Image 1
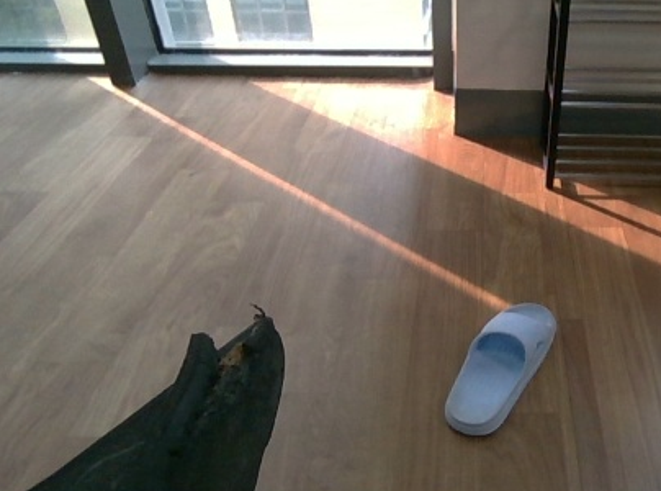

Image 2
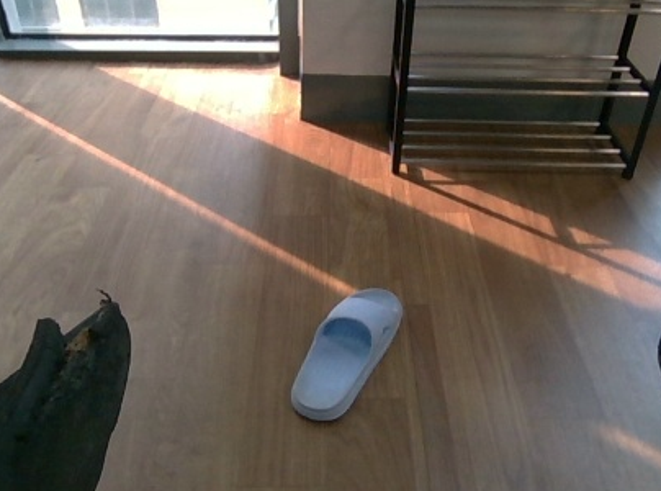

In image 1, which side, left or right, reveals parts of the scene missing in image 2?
left
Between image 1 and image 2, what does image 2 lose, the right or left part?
left
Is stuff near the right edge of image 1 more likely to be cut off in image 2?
no
